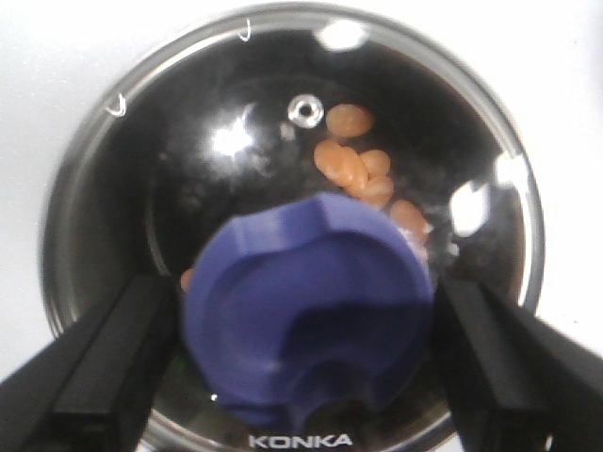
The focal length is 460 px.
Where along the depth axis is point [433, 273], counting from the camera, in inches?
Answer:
Depth: 9.3 inches.
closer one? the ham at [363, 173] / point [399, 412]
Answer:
Point [399, 412] is nearer.
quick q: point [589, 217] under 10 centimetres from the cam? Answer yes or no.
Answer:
no
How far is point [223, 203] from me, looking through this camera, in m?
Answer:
Point [223, 203] sits about 0.241 metres away.
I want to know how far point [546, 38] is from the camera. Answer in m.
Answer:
Close to 0.243 metres.
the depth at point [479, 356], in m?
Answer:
Roughly 0.085 metres from the viewpoint.
